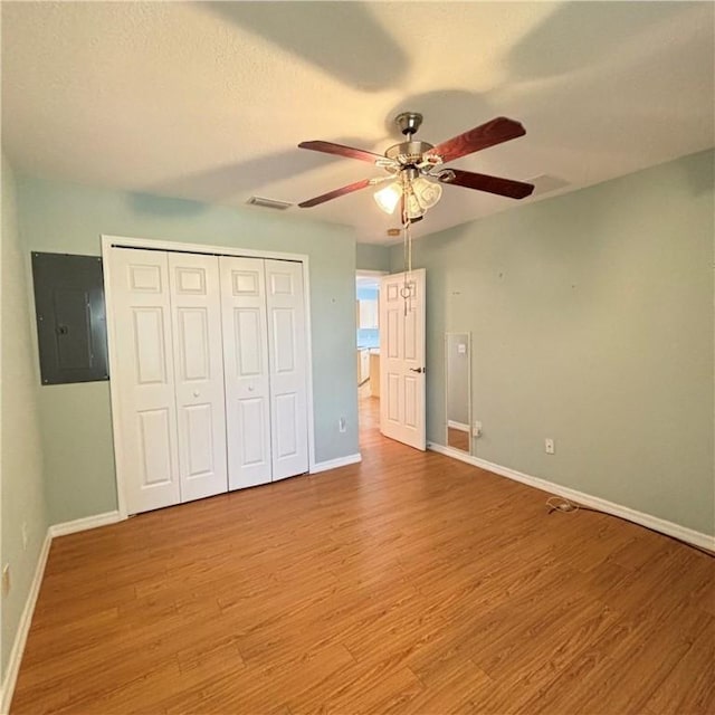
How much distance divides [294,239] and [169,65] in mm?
2051

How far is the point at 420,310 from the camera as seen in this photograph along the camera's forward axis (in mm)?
4246

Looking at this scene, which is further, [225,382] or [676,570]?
[225,382]

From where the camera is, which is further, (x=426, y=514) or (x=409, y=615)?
(x=426, y=514)

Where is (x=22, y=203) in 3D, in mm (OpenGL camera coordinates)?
(-2200, 1010, -2521)

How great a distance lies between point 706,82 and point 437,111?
1.15 metres

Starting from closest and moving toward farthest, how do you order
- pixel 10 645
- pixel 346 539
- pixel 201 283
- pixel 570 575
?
pixel 10 645 → pixel 570 575 → pixel 346 539 → pixel 201 283

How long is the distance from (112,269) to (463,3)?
268 cm

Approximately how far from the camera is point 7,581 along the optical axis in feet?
5.26

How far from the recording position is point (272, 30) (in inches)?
53.0

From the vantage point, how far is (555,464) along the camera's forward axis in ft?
10.6

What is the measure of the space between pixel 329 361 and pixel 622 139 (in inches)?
109

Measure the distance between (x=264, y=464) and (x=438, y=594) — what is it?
198 centimetres

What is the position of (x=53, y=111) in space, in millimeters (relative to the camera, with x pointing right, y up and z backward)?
(-1418, 1147, -1786)

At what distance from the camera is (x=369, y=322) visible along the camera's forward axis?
9266 mm

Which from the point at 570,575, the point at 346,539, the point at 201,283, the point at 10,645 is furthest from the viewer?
the point at 201,283

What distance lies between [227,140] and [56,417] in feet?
7.22

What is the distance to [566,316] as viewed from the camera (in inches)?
121

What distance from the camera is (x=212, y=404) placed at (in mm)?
3238

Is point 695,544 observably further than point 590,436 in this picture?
No

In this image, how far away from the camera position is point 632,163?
250 cm

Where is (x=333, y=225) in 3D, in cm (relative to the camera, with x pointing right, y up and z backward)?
(-23, 129, -374)

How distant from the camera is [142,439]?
9.77 feet
